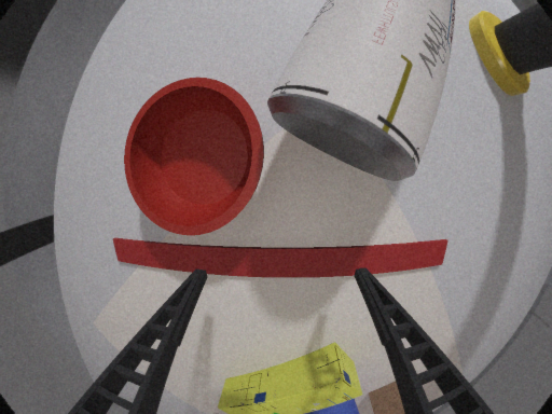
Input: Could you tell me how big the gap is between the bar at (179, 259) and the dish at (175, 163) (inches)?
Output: 0.9
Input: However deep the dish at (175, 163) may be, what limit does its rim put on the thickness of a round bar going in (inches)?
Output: 2.7
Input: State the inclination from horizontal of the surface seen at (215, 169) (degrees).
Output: 0
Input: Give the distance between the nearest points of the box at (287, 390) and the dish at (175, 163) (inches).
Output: 5.0
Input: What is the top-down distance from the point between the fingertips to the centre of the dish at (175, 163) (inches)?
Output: 2.9
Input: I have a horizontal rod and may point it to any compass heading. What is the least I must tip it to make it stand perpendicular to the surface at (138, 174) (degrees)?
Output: 8
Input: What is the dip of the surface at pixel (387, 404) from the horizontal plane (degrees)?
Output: 90
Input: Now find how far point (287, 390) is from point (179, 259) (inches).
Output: 5.1
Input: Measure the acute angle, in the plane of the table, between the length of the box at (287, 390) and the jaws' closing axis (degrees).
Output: 35
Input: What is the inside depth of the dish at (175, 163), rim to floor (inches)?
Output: 0.9
